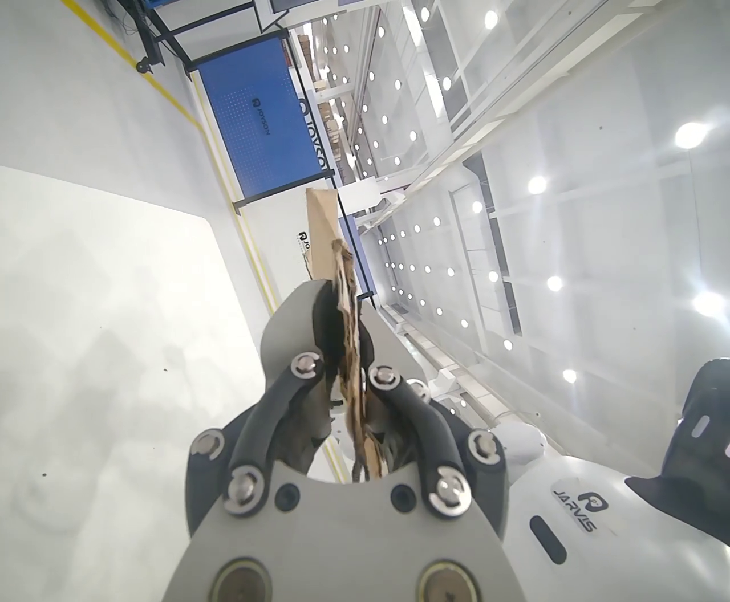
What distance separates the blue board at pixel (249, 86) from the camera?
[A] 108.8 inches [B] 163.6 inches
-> [A]
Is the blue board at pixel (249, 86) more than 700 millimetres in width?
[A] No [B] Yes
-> [B]
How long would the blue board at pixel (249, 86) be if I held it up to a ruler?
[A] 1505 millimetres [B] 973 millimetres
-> [A]
